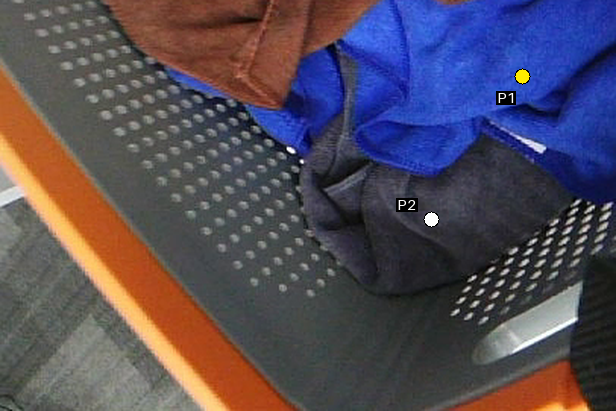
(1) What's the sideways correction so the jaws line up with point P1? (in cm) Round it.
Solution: Right: 10cm
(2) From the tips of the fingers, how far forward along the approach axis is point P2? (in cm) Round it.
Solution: Approx. 21cm
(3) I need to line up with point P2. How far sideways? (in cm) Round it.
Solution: Right: 8cm
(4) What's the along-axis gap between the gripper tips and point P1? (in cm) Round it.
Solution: Approx. 19cm
